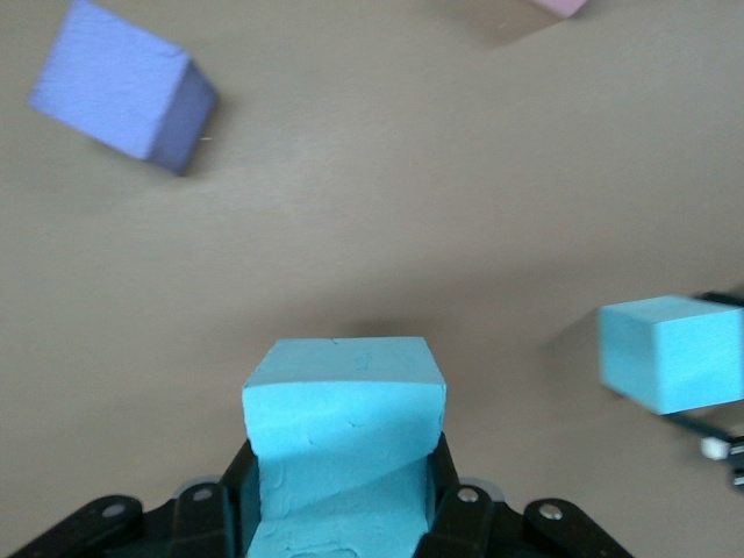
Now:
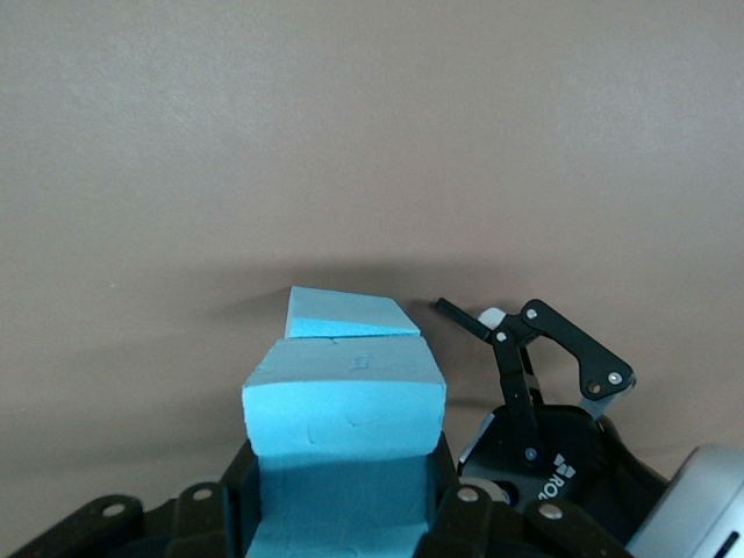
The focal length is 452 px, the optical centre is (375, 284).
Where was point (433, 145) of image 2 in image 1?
[676, 173]
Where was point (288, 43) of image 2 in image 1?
[564, 137]
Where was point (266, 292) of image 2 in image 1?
[585, 317]
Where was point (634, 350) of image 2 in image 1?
out of view
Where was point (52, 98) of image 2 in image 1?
[429, 225]
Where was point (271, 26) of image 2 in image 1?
[550, 130]
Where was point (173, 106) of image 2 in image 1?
[501, 205]
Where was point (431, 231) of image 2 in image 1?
[690, 236]
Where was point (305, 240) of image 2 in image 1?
[603, 270]
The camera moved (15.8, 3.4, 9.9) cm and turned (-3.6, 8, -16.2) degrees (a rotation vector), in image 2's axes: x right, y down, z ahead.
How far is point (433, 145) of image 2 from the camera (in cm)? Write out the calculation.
Match in image 1: (676, 173)
Lens distortion: small
With the camera's turn undone = (676, 173) rotated by (3.6, -8, 16.2) degrees = (616, 227)
Disparity in x = 616 − 433 = 183 px
Pixels from centre = 616 − 375 = 241 px
Depth = (focal length × move right − pixels from centre × move ahead) ÷ disparity = (452 × 15.8 − 241 × 9.9) ÷ 183 = (7141.6 − 2385.9) ÷ 183 = 4755.7 ÷ 183 = 26.0 cm
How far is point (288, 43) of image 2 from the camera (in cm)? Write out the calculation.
Match in image 1: (564, 137)
Lens distortion: small
With the camera's turn undone = (564, 137) rotated by (3.6, -8, 16.2) degrees = (532, 162)
Disparity in x = 532 − 288 = 244 px
Pixels from centre = 532 − 375 = 157 px
Depth = (focal length × move right − pixels from centre × move ahead) ÷ disparity = (452 × 15.8 − 157 × 9.9) ÷ 244 = (7141.6 − 1554.3) ÷ 244 = 5587.3 ÷ 244 = 22.9 cm
